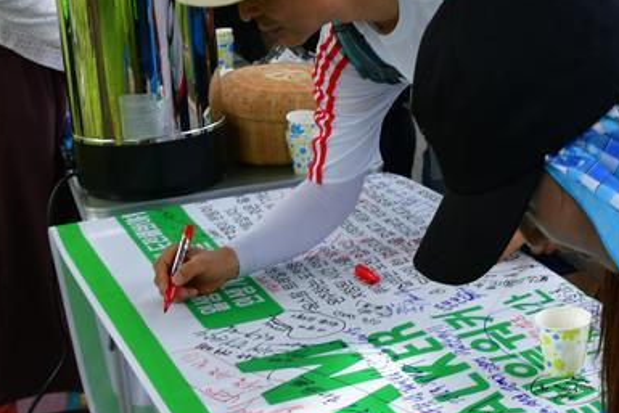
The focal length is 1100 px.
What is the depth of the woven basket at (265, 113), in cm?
286.1
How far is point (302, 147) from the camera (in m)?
2.74
